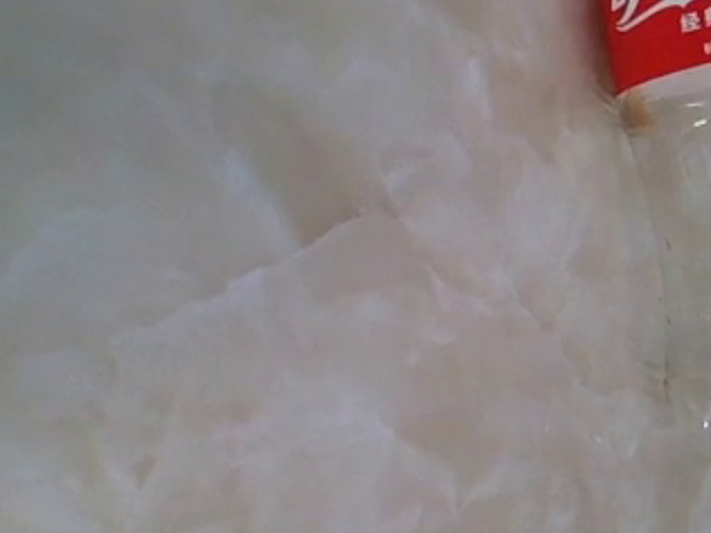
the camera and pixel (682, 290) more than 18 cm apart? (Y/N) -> Y
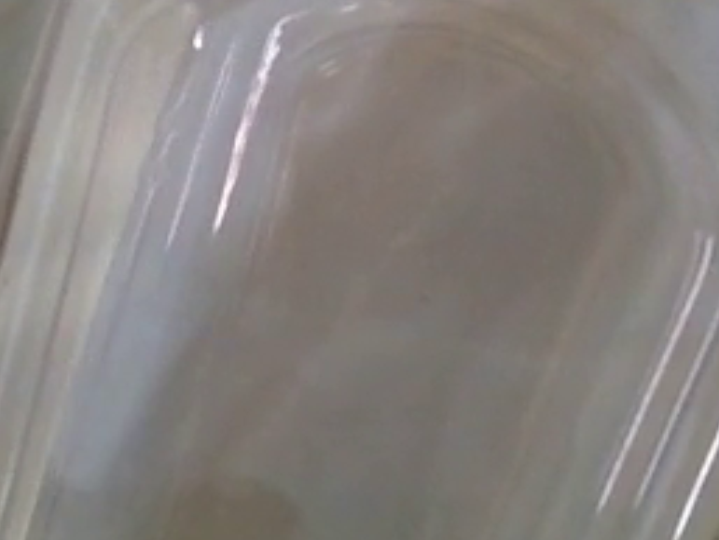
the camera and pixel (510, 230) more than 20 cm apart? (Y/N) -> N
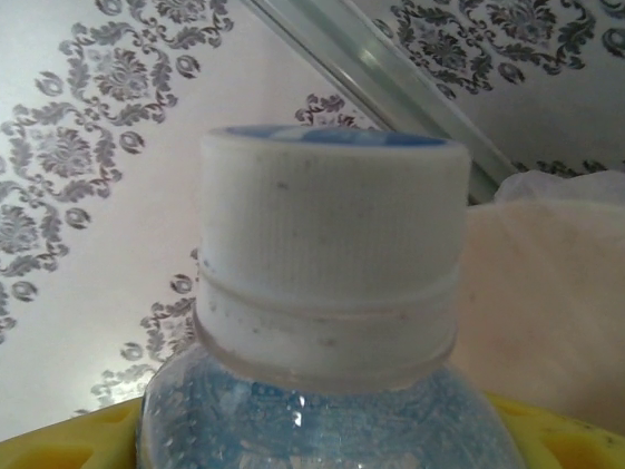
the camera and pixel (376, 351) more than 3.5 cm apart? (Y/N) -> Y
